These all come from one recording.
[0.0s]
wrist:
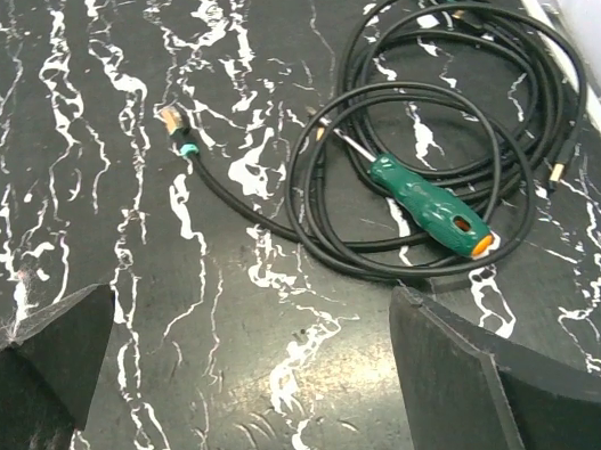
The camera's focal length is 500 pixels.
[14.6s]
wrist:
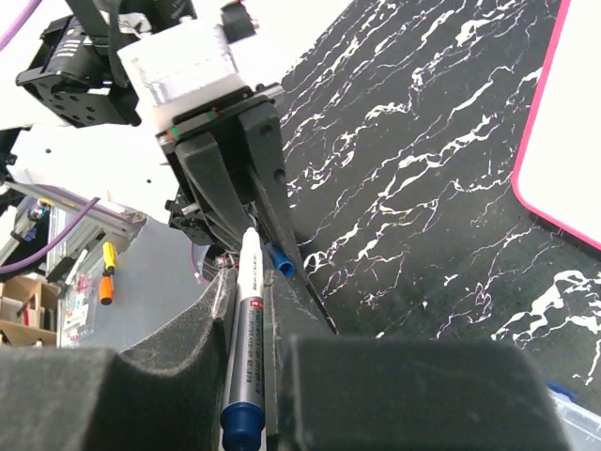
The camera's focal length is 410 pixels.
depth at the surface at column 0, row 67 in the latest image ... 32.3cm
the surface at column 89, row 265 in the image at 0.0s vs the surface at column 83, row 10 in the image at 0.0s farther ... the surface at column 83, row 10 in the image at 0.0s
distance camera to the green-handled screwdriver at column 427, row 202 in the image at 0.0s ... 30.0cm
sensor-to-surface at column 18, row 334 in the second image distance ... 214.4cm
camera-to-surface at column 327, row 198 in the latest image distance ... 55.8cm
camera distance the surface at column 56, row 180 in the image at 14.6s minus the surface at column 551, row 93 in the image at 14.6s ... 13.8cm
